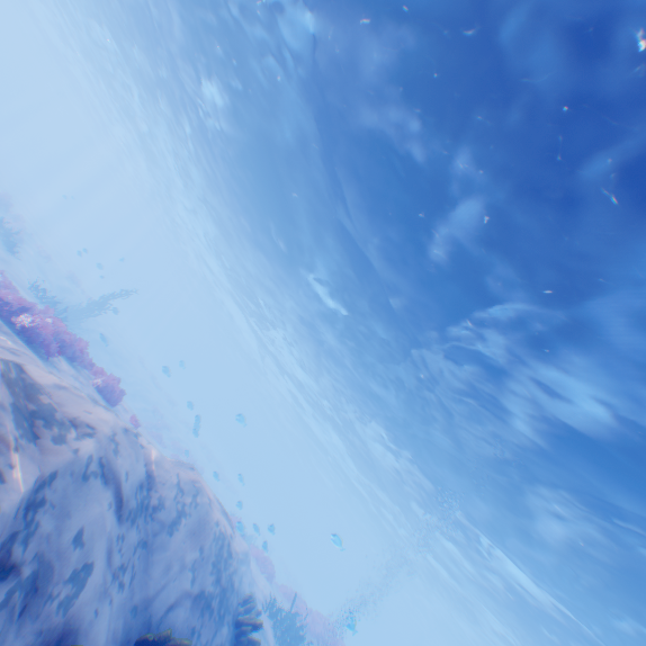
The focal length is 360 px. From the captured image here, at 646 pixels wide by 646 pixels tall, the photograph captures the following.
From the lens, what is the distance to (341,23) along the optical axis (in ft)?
32.2

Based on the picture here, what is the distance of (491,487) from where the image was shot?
700 inches

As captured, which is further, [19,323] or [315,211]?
[315,211]

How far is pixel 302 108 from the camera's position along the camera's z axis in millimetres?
13182

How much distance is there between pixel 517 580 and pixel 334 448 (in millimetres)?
24108

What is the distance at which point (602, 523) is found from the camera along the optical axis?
12.8 meters

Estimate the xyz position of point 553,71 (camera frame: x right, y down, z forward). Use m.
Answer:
(4.32, -4.73, 6.80)

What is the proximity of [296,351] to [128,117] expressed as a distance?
94.6ft

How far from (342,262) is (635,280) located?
11.2 metres

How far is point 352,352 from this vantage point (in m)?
22.3

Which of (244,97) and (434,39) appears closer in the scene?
(434,39)

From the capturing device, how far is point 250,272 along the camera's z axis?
3089 centimetres

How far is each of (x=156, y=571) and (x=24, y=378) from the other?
13.4 ft

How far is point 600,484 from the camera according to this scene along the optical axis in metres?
11.8

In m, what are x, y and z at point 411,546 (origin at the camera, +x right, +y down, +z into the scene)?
(9.42, 23.87, 39.22)

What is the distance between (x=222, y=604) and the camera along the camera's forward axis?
7.59m

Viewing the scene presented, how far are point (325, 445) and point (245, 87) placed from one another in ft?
135

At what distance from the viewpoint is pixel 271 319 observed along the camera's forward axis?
33.7 m

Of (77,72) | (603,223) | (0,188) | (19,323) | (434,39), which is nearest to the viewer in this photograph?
(603,223)

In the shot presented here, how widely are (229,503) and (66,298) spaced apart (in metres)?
25.2

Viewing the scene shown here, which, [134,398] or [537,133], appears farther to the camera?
[134,398]

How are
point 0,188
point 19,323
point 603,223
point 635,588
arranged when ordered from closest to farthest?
1. point 603,223
2. point 19,323
3. point 635,588
4. point 0,188

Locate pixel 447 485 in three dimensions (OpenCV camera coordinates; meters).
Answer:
(7.44, 9.74, 21.99)
